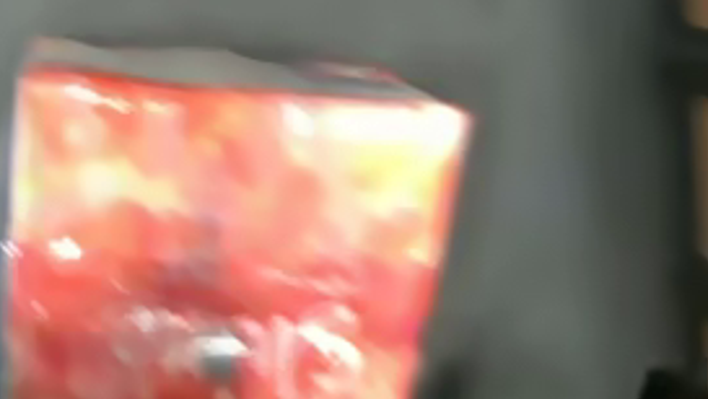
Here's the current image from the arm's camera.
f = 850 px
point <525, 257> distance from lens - 14.6cm
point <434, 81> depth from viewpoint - 13.2cm
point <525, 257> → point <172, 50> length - 6.8cm
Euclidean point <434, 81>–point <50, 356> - 7.0cm
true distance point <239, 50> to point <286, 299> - 4.0cm
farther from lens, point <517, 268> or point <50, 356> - point <517, 268>
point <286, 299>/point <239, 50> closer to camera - point <286, 299>
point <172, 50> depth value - 11.6cm
